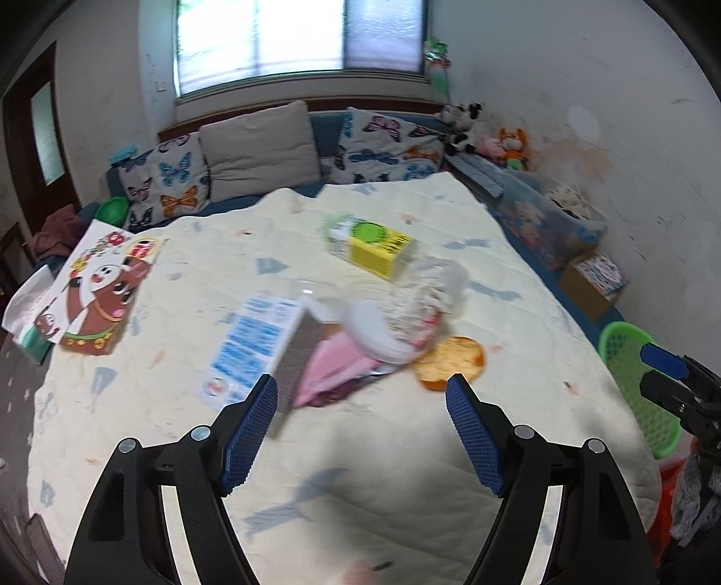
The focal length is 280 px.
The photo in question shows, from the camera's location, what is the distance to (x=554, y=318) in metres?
0.299

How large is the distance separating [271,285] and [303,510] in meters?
0.254

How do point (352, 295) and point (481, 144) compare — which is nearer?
point (352, 295)

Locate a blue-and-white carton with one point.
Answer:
(253, 347)

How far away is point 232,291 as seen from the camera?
0.322 metres

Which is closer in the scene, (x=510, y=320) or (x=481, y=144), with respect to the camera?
(x=510, y=320)

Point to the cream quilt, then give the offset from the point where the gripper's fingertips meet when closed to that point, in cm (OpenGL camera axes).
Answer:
(361, 473), offset (0.1, -9.4, -5.6)

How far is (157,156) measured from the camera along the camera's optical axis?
1.037 metres

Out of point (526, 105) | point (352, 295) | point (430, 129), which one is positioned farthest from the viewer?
point (430, 129)

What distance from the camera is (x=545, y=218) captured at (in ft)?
2.657

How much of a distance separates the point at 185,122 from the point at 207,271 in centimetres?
187.9

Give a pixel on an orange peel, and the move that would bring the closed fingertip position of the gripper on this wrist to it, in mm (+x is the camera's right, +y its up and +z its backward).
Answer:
[451, 360], offset (84, -15, -110)

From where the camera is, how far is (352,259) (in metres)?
0.353

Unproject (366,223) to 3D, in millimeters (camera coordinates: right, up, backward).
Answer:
(8, 108, -351)

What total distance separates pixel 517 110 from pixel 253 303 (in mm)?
1600

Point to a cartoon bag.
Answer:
(104,293)

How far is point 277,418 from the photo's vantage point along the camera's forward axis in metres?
0.216

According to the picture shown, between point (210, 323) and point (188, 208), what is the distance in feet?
4.111

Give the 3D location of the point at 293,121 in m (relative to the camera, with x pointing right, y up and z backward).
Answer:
(-0.339, 0.949, -1.165)

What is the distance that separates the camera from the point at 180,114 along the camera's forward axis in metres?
1.447

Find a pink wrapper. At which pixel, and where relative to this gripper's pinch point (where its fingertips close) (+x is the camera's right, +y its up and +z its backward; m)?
(329,365), offset (-0.025, -0.014, -0.095)

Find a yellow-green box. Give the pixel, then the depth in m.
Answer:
[374,245], 0.321 m

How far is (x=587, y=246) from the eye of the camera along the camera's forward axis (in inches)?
30.62
